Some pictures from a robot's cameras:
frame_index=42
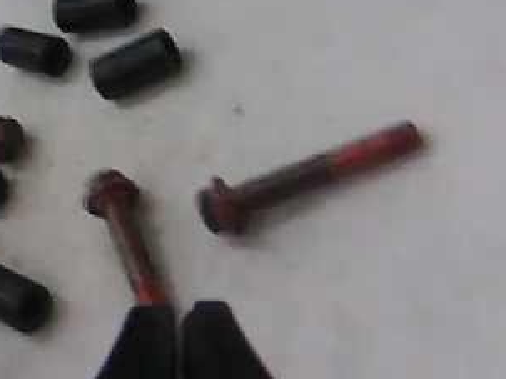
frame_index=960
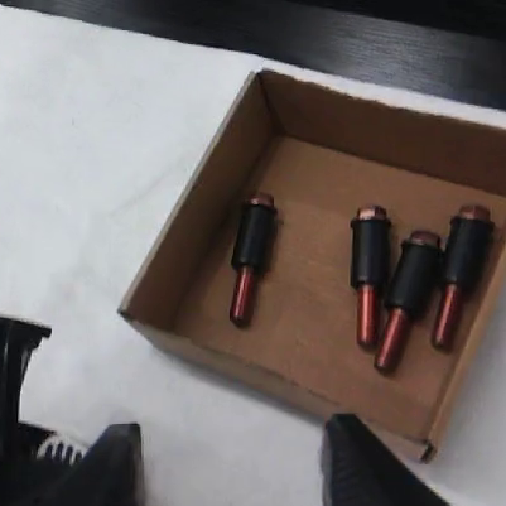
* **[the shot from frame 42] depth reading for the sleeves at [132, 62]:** 327 millimeters.
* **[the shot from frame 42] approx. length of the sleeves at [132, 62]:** 37 millimeters.
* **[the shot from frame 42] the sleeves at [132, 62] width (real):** 20 millimeters.
